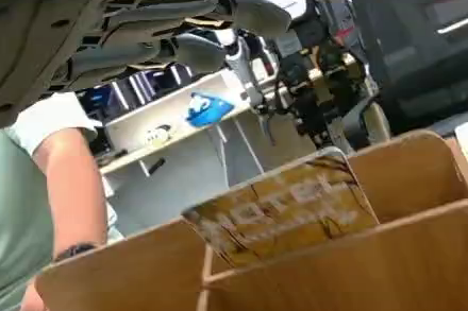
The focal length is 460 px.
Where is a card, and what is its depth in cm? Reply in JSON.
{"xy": [281, 216], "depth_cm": 14.2}
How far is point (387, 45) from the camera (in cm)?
125.0
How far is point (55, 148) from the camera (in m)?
0.701
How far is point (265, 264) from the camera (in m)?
0.153
